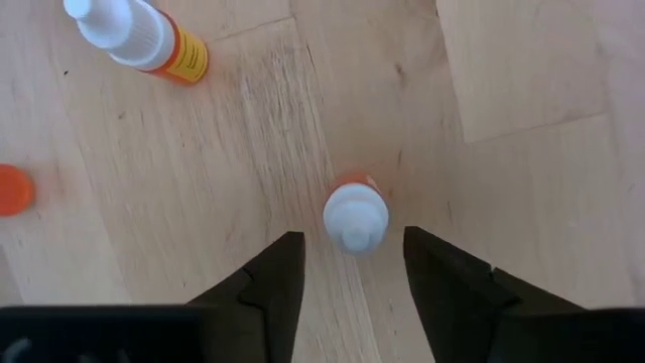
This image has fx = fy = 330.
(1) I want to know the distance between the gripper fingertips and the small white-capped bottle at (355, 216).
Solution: Close to 0.030m.
